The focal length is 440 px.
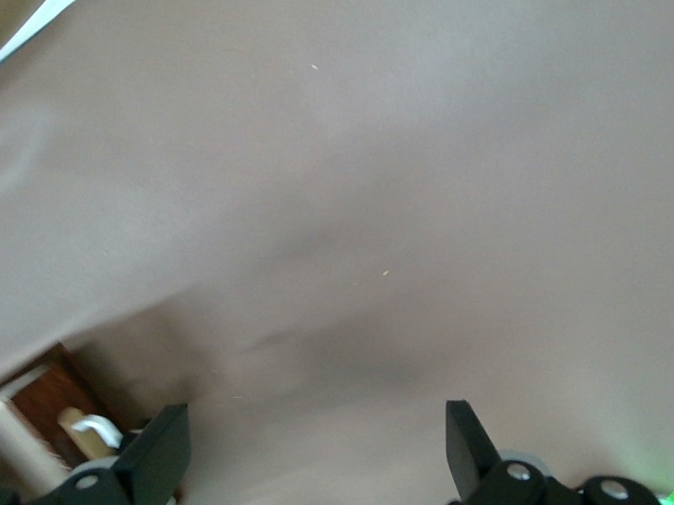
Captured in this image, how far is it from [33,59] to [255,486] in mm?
720

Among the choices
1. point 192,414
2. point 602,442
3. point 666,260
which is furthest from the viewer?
point 192,414

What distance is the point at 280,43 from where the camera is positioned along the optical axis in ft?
1.694

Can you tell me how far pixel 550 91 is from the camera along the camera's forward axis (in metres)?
0.493

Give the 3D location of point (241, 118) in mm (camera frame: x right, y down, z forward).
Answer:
(-120, -169, 551)

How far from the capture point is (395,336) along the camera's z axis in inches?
24.42

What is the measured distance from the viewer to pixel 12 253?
2.163ft

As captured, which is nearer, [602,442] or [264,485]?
[602,442]

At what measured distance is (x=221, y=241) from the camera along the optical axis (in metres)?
0.610

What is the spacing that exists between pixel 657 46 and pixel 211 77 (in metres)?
0.512

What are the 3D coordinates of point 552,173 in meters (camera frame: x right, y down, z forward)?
(0.262, -0.097, 0.521)

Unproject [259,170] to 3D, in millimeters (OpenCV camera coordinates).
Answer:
(-100, -106, 570)

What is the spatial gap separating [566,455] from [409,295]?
35.5 cm

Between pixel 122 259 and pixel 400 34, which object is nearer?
pixel 400 34

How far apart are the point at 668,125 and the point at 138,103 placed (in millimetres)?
643

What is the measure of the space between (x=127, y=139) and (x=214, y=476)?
1.860 feet

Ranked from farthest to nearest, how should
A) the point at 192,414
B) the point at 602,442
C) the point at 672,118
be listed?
1. the point at 192,414
2. the point at 602,442
3. the point at 672,118

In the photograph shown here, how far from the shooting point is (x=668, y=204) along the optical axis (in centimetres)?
51.4

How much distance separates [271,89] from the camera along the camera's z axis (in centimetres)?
53.5

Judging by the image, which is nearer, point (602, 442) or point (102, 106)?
point (102, 106)

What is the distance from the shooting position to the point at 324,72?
521 mm

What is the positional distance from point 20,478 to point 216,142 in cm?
54.1

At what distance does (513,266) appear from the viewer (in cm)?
56.5
